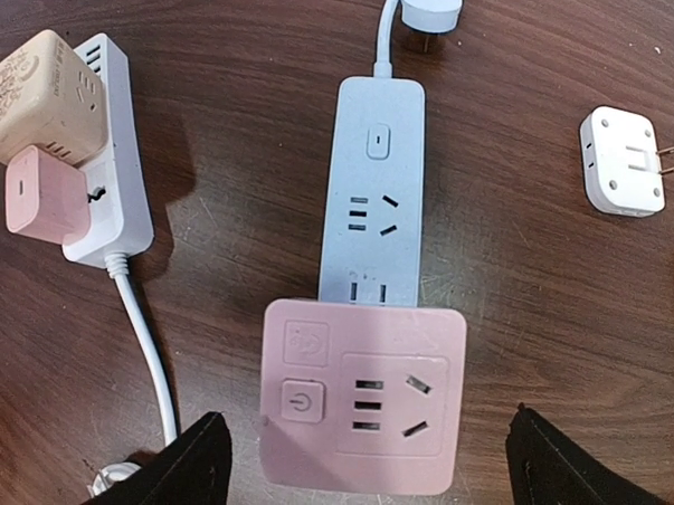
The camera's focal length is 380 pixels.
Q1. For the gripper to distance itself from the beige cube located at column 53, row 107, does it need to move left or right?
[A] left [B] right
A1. B

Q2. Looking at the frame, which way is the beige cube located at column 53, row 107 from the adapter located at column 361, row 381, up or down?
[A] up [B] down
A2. A

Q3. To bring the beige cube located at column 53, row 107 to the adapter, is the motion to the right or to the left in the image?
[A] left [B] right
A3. B

